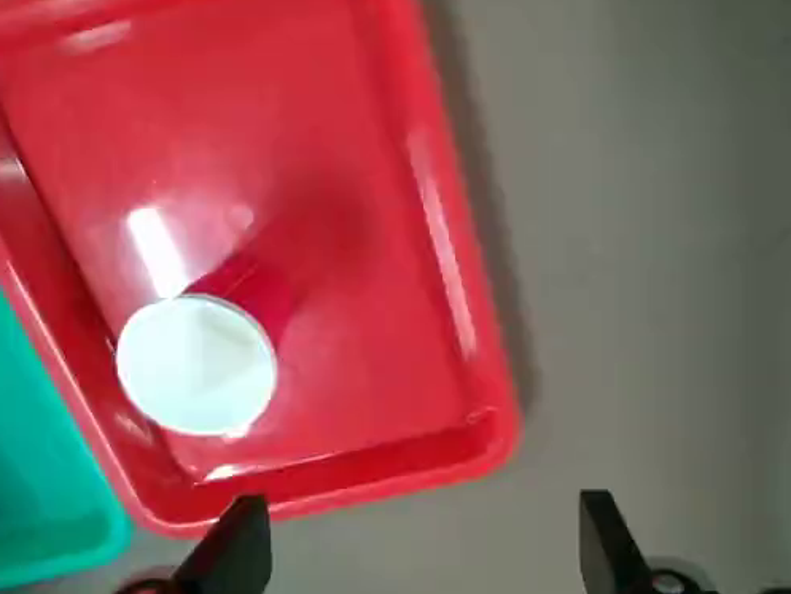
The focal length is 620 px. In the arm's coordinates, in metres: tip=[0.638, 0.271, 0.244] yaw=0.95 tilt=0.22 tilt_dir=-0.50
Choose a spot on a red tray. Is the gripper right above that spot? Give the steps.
Red tray: at (215, 82)
Where the gripper would land: (440, 258)
Offset right in the picture ≈ -0.122 m
Offset up in the picture ≈ 0.101 m
Picture right, in the arm's axes = (cos(yaw), sin(yaw)) = (cos(0.95), sin(0.95)) = (0.582, 0.813)
Picture up, in the arm's axes = (-sin(yaw), cos(yaw)) = (-0.813, 0.582)
Move = offset right × picture right + offset up × picture up = -0.122 × (0.582, 0.813) + 0.101 × (-0.813, 0.582) = (-0.153, -0.040) m
New position = tip + move = (0.638, 0.271) + (-0.153, -0.040) = (0.485, 0.231) m
Distance to move = √((-0.153)² + (-0.040)²) = 0.158 m
Lined up (within 0.02 m)? 0.158 ≥ 0.02, so no
